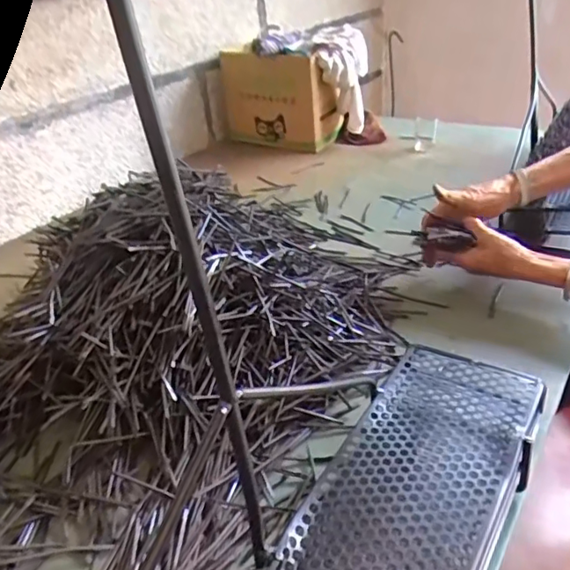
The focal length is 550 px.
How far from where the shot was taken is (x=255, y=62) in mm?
1427

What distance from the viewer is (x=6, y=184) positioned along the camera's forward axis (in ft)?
3.825

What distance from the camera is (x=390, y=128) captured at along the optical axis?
1546 millimetres

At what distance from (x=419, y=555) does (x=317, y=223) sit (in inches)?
30.97

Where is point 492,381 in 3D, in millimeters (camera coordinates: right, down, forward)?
(213, 99, 562)

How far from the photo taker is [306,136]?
4.896ft

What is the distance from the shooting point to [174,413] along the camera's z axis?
0.609 m

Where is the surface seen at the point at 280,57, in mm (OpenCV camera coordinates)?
(-12, -569, 1376)

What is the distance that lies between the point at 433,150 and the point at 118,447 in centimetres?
109.7

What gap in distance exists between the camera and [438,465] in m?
0.484

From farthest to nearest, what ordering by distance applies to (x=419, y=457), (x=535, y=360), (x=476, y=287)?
(x=476, y=287) → (x=535, y=360) → (x=419, y=457)

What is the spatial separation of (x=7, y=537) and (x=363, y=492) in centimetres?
36.4

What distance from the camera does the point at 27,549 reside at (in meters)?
0.529

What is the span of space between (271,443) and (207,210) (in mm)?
330

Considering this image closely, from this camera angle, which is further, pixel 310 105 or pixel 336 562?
pixel 310 105

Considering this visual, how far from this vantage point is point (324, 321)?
2.402ft

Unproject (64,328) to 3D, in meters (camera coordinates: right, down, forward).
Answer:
(-0.266, 0.053, 0.663)

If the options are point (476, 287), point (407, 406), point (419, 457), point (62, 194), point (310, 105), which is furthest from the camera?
point (310, 105)

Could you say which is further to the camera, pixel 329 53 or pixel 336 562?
pixel 329 53

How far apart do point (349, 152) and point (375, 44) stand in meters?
1.390

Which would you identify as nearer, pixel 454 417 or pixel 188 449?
pixel 454 417

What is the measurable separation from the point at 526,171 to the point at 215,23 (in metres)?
1.080

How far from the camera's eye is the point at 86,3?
1218 mm
